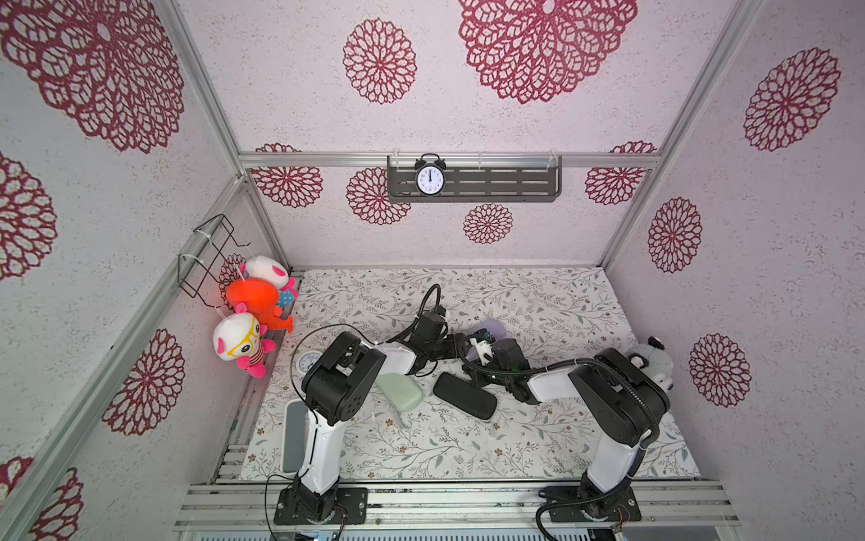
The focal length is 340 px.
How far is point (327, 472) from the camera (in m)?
0.63
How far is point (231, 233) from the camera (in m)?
0.88
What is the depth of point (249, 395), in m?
0.95
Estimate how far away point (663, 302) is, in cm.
97.9
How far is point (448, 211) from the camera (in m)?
1.11
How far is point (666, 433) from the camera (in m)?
0.86
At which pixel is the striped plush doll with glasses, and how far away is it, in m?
(237, 336), 0.813 m
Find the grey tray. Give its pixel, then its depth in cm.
(294, 415), 84.2 cm
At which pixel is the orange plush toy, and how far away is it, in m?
(251, 295), 0.916 m
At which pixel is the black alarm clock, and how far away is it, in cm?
(430, 180), 92.0 cm
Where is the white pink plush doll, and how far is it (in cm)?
(261, 267), 96.1 cm
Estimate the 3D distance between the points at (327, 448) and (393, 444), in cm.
29.0
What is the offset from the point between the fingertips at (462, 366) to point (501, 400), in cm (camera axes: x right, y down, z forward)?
10.3, 8.2, -5.4
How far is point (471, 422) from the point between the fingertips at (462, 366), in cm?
16.0
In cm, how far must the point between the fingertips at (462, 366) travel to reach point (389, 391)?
22.0
